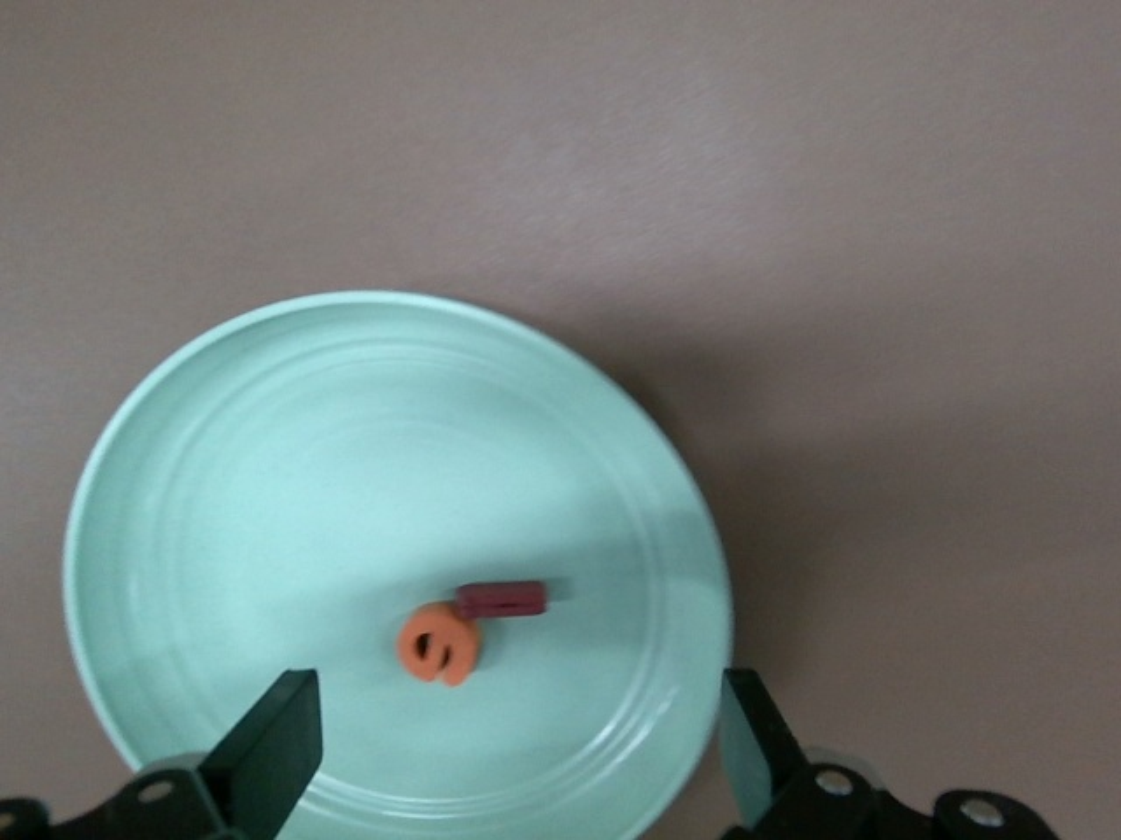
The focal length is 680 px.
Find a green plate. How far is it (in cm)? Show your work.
Location: (344, 455)
Endpoints: (65, 566), (724, 566)
Size in the image = 724 - 65 = 659 px
True size ~ 19.1 cm
Distance from the camera = focal length * true size / size in the image = 680 * 19.1 / 659 = 19.7 cm
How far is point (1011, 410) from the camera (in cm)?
19.7
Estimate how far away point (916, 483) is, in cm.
20.3
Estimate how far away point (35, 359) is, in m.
0.210
